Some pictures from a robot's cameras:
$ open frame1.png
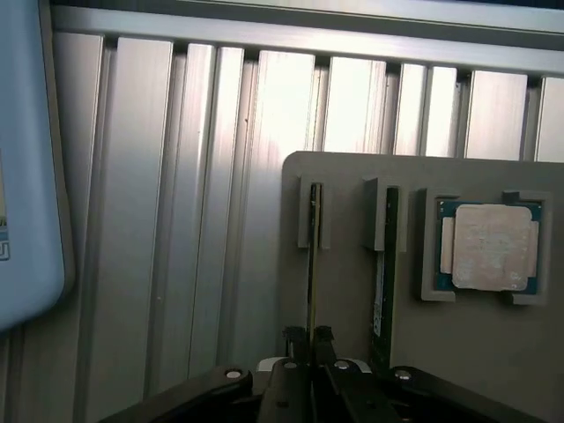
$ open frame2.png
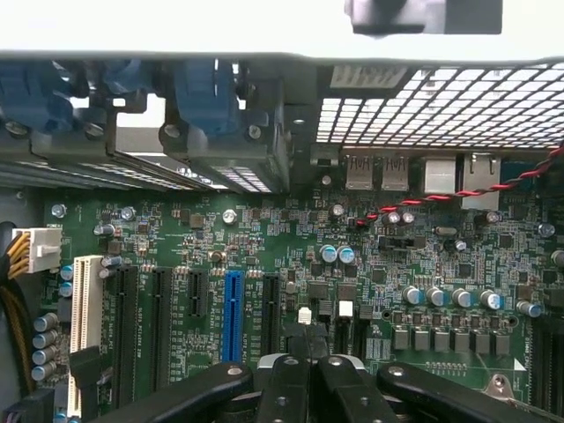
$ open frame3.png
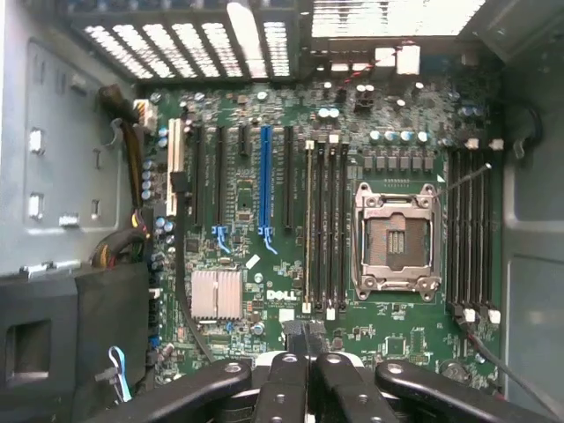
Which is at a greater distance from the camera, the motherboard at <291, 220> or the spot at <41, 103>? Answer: motherboard at <291, 220>
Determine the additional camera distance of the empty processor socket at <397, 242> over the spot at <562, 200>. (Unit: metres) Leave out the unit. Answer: 0.068
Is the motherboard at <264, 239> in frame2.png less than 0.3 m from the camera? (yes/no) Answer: yes
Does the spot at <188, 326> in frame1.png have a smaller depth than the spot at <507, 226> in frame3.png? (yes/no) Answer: yes
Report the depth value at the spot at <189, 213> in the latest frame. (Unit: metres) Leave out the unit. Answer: 0.319
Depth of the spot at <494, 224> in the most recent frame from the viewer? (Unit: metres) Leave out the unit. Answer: 0.301
